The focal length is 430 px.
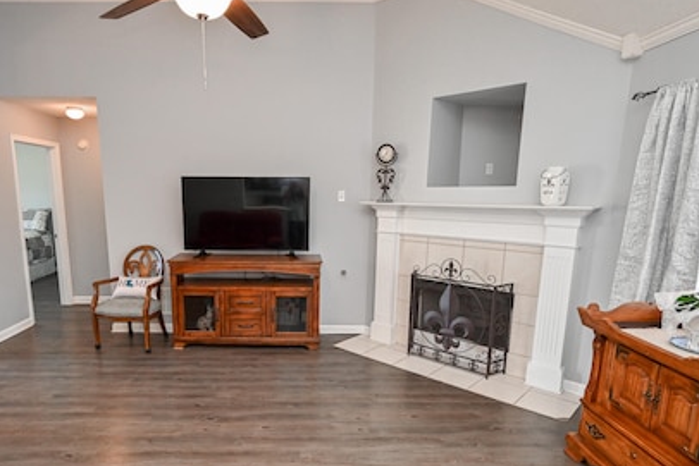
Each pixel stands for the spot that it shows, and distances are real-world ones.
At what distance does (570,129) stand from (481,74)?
0.82m

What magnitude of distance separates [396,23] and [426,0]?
0.29 metres

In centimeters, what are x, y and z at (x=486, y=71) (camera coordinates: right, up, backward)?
(101, 122, -369)

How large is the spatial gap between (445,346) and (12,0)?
16.4 ft

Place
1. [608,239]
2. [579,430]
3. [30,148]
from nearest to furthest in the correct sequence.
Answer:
[579,430] → [608,239] → [30,148]

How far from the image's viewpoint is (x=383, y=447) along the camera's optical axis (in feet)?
7.95

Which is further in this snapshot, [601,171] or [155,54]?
[155,54]

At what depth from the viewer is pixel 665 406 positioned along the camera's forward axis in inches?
78.4

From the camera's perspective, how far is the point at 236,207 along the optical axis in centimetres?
405

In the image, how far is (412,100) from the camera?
4066 millimetres

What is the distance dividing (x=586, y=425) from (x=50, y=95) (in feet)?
16.4

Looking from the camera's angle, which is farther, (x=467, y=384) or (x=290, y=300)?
(x=290, y=300)

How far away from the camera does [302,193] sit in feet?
13.5

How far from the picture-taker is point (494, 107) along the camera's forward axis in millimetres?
4389

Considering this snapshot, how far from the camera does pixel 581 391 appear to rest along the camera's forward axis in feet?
10.7

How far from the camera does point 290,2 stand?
4143 mm

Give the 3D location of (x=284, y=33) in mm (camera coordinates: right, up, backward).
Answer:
(-638, 1820, -4183)

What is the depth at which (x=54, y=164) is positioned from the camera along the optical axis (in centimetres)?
498

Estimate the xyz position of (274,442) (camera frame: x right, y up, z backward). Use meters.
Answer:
(-0.45, -1.23, -2.38)

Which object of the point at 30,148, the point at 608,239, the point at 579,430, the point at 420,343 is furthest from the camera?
the point at 30,148

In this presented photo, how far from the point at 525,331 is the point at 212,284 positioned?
8.75ft

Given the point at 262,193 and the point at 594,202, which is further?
the point at 262,193

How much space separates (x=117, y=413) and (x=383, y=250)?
2.64 m
